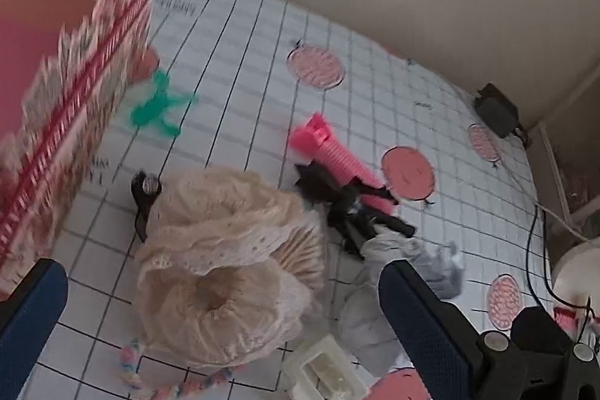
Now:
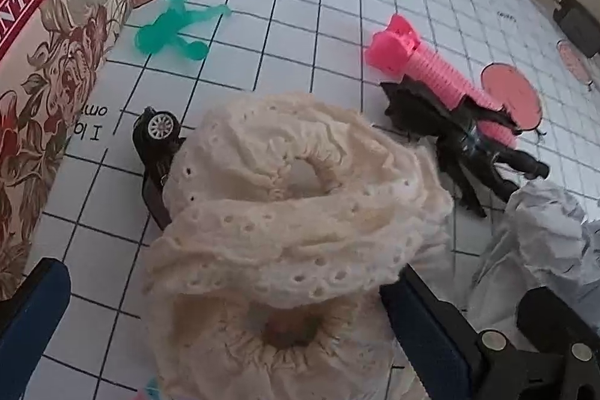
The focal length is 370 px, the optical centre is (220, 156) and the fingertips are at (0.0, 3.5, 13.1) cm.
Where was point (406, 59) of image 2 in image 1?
[317, 147]
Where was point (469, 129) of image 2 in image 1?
[353, 199]
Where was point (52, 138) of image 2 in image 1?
[76, 181]
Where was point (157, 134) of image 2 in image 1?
[147, 191]
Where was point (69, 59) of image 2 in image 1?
[92, 130]
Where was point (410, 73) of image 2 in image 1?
[318, 158]
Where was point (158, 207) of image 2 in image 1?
[143, 233]
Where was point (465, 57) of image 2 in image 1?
[373, 142]
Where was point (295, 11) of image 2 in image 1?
[244, 101]
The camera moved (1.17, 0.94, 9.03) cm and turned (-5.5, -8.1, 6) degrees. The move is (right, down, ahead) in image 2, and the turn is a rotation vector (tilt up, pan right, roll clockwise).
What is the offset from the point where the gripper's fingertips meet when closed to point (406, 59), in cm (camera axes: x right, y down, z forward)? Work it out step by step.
Match in image 1: (317, 147)
Lens distortion: too large to triangulate
Depth ≈ 17.9 cm
Right of the camera ≈ 10.2 cm
Down from the camera ≈ -5.3 cm
Offset = (right, down, depth) - fingertips = (10.2, -5.3, 17.9) - (0.0, 3.5, 13.1) = (10.2, -8.8, 4.8) cm
Between the fingers? no
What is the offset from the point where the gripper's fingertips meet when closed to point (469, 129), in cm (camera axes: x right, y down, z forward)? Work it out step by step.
Match in image 1: (353, 199)
Lens distortion: too large to triangulate
Depth ≈ 14.8 cm
Right of the camera ≈ 11.9 cm
Down from the camera ≈ -1.3 cm
Offset = (right, down, depth) - fingertips = (11.9, -1.3, 14.8) - (0.0, 3.5, 13.1) = (11.9, -4.8, 1.7) cm
Between the fingers? no
